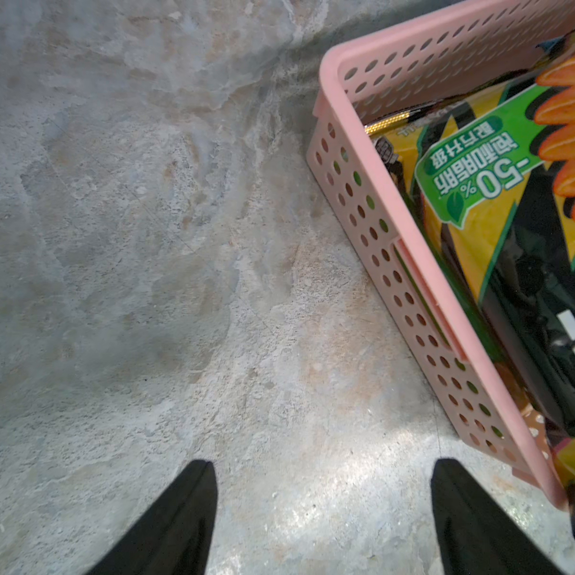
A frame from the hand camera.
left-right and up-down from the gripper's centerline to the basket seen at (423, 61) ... 0.07 m to the right and 0.12 m up.
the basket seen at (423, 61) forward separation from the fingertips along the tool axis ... 0.19 m.
